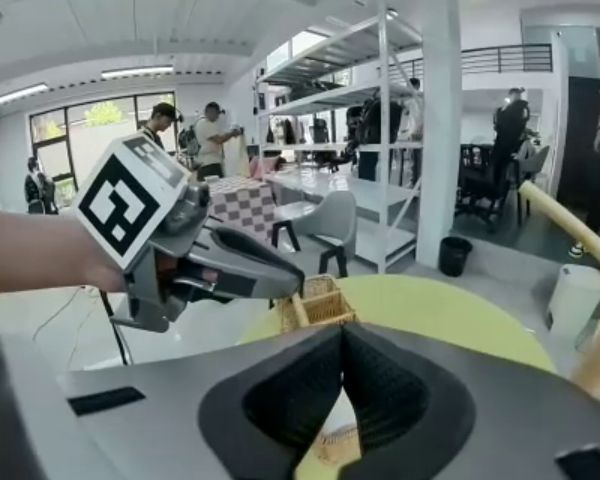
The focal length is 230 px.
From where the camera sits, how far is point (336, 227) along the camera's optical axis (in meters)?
1.26

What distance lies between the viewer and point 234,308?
1711 mm

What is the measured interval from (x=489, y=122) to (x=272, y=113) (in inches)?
268.52

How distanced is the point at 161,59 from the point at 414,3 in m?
5.89

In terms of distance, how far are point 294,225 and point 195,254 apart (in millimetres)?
1237

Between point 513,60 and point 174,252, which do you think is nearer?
point 174,252

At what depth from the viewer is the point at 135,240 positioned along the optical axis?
0.488ft

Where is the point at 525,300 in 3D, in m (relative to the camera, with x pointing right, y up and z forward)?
(1.628, -0.522, 1.168)

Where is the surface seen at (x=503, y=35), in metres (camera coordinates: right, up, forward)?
(5.482, 5.726, 3.159)

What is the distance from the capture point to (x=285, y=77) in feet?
7.49

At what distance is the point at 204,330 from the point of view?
5.077ft

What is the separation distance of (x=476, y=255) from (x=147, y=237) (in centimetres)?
209.8

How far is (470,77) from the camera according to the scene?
15.033 feet

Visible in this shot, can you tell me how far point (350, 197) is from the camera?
115.0cm

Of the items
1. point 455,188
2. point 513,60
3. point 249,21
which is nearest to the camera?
point 455,188

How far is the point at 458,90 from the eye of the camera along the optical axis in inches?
46.02

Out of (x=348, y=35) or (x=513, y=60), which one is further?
(x=513, y=60)

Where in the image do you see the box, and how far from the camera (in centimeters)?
(318,306), 42.9 centimeters
